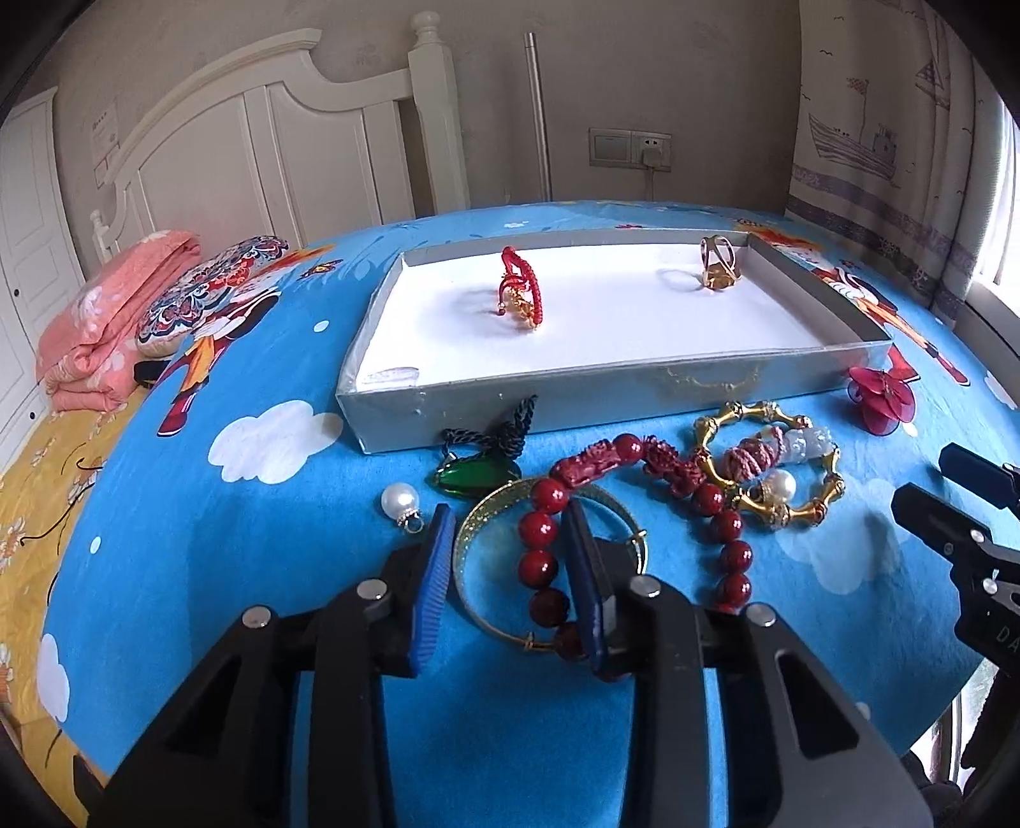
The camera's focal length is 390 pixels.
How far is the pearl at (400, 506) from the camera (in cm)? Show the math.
Physical size ~ 1.7 cm
Opposite edges: (397, 482), (403, 528)
Apparent size = sqrt((403 - 397)**2 + (528 - 482)**2) = 46 px
Distance = focal length * physical size / apparent size = 390 * 1.7 / 46 = 14.4 cm
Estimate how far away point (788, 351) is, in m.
0.140
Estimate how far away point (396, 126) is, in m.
0.628
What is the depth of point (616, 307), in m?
0.231
